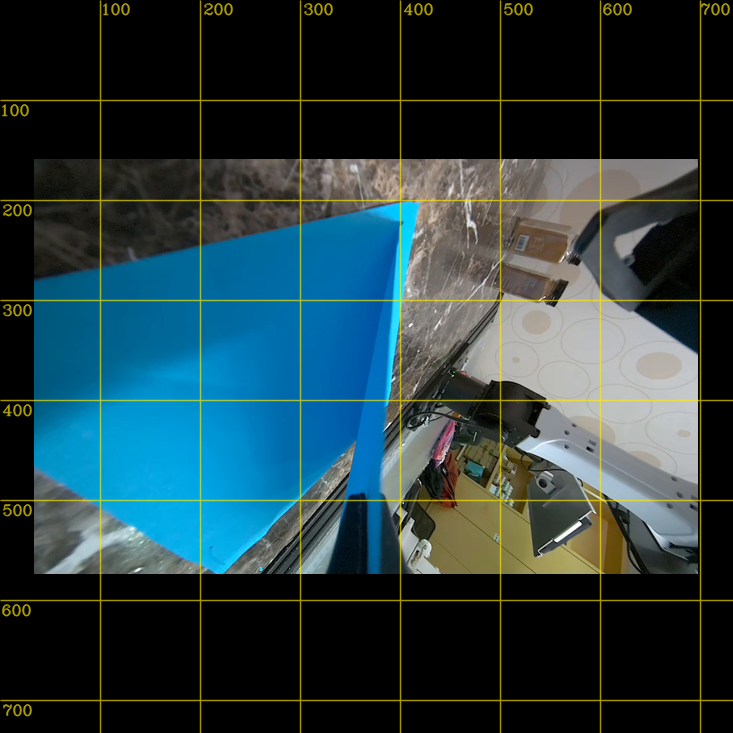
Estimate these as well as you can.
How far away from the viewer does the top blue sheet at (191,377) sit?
92mm
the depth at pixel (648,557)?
470mm
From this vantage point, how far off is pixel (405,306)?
211mm
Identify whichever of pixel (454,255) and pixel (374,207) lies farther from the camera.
pixel (454,255)
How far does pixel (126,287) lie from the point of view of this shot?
68mm
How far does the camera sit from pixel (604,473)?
328mm
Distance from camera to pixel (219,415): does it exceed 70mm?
yep
